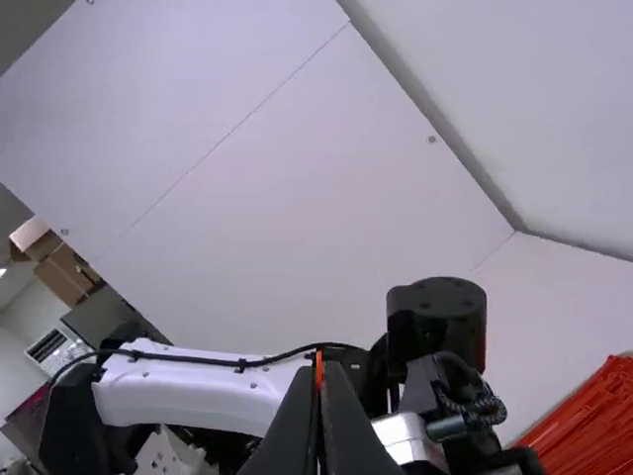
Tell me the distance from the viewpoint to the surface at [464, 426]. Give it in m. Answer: It's 0.182 m away.
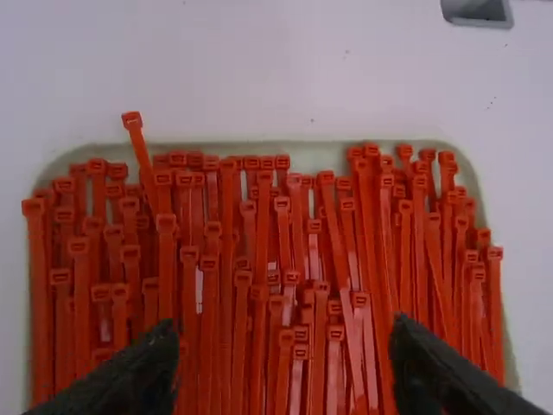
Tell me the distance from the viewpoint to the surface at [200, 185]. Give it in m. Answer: It's 0.182 m away.
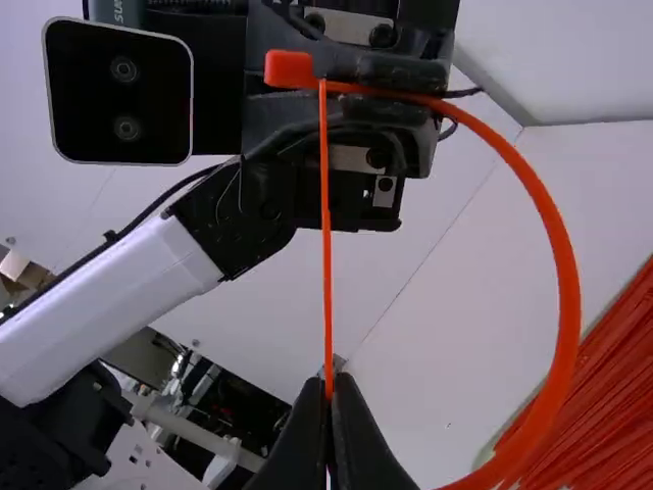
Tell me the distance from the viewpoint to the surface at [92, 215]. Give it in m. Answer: It's 0.735 m away.
